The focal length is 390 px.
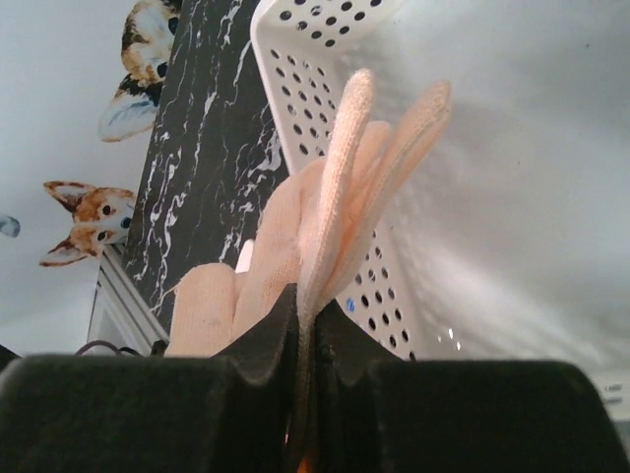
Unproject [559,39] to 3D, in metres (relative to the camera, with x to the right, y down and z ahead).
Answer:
(0.137, -0.113, 0.214)

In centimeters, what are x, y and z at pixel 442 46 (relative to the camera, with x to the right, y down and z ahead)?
(8.5, -13.0, 25.6)

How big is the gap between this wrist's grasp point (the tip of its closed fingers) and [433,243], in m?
0.146

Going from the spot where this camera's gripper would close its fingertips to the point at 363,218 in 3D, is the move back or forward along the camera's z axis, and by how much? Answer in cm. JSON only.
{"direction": "back", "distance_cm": 3.0}

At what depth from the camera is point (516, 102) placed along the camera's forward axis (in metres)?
0.230

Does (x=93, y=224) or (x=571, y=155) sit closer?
(x=571, y=155)

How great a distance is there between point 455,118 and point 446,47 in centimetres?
4.8

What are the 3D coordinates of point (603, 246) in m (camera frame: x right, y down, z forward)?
(0.155, 0.003, 0.205)

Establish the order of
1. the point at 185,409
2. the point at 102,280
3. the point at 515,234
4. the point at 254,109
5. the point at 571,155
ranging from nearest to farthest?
the point at 185,409 → the point at 571,155 → the point at 515,234 → the point at 254,109 → the point at 102,280

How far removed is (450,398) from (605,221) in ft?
0.743

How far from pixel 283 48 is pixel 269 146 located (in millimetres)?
113

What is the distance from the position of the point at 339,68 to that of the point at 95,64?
36.5 cm

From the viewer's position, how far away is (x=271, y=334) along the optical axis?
9.3cm

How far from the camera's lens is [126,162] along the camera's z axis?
23.27 inches

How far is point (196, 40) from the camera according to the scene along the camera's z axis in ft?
1.471

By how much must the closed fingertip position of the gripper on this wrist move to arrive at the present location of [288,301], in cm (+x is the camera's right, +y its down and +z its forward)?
(-0.6, -0.1, -2.8)

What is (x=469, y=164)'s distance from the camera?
0.249 meters

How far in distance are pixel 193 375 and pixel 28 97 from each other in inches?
22.77

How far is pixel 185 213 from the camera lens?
0.478 meters

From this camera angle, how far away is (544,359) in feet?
0.742

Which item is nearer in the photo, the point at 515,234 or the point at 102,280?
the point at 515,234

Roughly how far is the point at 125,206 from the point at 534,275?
1.977 ft

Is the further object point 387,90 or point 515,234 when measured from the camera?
point 387,90

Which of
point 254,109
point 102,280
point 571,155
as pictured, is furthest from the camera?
point 102,280

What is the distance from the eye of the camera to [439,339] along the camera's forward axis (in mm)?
267

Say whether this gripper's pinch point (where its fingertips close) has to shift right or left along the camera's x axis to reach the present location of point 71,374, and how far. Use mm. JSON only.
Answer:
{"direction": "left", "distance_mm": 18}

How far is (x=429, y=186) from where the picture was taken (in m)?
0.267
